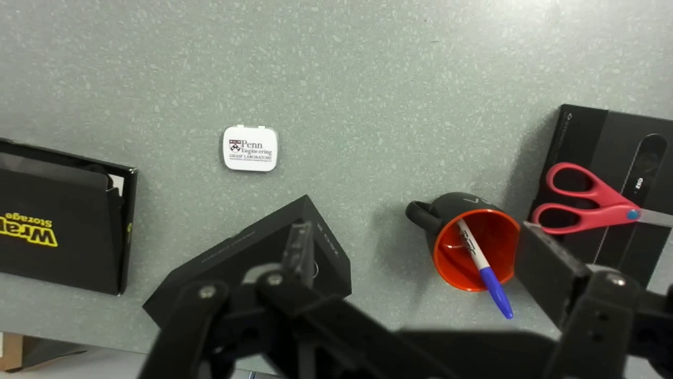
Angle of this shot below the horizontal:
73°
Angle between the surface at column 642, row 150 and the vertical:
87°
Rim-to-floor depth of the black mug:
7.7 cm
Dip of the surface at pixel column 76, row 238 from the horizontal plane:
15°
